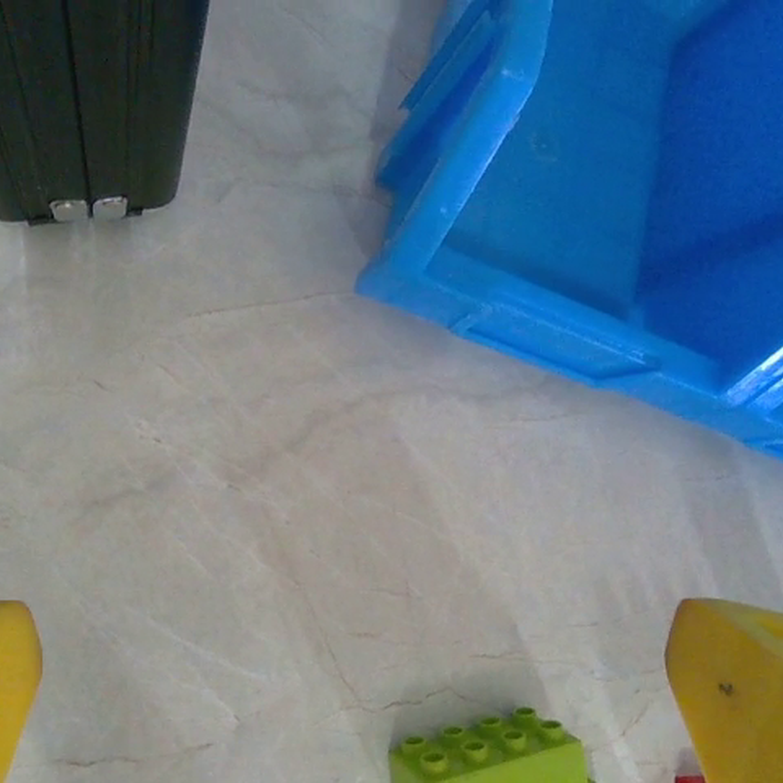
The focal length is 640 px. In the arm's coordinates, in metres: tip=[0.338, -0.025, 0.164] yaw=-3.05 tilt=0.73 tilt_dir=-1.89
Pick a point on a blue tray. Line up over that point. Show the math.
Blue tray: at (519, 318)
Spot straight below the gripper: (208, 572)
Offset right in the image ≈ 0.096 m
Offset up in the image ≈ 0.087 m
Image right, in the arm's axes = (cos(yaw), sin(yaw)) = (cos(-3.05), sin(-3.05)) = (-0.996, -0.091)
Image up, in the arm's axes = (-sin(yaw), cos(yaw)) = (0.091, -0.996)
Move = offset right · image right + offset up · image up = 0.096 · (-0.996, -0.091) + 0.087 · (0.091, -0.996) = (-0.088, -0.095) m
Goal = tip + move = (0.338, -0.025) + (-0.088, -0.095) = (0.250, -0.120) m
Distance to move = √((-0.088)² + (-0.095)²) = 0.129 m
Lined up already (within 0.02 m)? 0.129 ≥ 0.02, so no
